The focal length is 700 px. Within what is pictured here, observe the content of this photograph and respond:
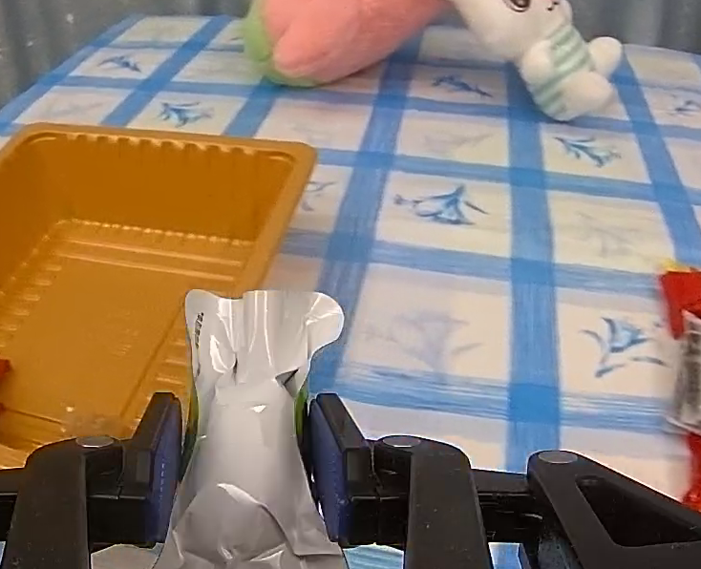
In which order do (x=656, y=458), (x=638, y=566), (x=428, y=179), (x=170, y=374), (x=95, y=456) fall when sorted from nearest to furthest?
(x=638, y=566)
(x=95, y=456)
(x=656, y=458)
(x=170, y=374)
(x=428, y=179)

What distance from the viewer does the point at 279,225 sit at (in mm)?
371

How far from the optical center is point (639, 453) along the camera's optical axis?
0.334 metres

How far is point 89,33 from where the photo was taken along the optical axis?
908 millimetres

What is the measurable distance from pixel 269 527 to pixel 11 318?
0.350 m

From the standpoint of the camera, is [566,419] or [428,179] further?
[428,179]

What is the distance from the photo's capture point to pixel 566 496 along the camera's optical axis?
0.275ft

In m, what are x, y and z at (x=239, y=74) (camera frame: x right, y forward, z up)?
(-0.106, 0.672, 0.205)

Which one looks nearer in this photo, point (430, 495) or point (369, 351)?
point (430, 495)

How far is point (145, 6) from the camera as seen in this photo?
860 millimetres

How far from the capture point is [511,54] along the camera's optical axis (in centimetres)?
55.8

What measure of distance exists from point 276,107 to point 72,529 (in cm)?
57.6

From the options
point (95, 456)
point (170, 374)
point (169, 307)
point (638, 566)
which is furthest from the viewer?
point (169, 307)

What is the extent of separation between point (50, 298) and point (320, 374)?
179 millimetres

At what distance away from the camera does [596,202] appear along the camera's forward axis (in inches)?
19.70

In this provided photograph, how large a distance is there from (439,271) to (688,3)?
588 millimetres

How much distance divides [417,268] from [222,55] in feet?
1.280

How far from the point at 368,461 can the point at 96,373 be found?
11.84 inches

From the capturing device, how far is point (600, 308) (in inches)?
16.39

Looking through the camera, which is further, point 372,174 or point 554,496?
point 372,174

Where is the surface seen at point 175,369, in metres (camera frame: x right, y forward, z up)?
(-0.093, 0.374, -0.046)

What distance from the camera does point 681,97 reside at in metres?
0.647

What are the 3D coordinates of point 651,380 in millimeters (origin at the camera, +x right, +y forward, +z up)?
(169, 371, -54)
